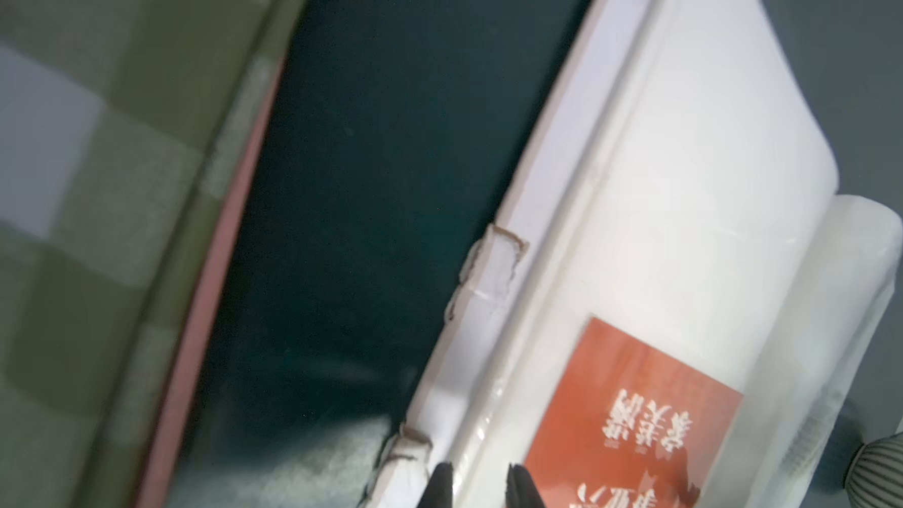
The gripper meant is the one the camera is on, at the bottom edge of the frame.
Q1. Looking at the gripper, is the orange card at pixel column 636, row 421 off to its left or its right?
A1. Right.

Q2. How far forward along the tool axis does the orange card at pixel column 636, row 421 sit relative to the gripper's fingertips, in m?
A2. Approximately 0.043 m.

